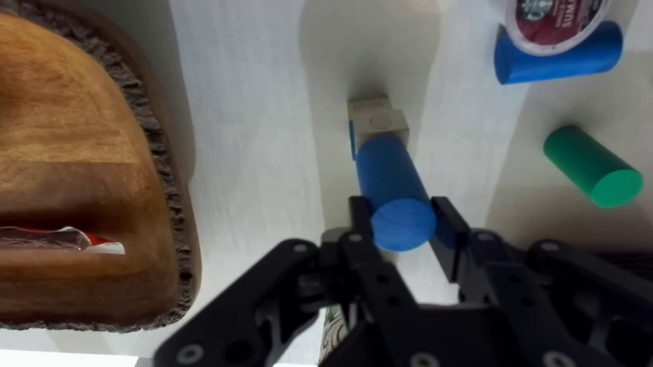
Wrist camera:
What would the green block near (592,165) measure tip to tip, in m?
0.065m
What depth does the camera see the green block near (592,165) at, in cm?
22.7cm
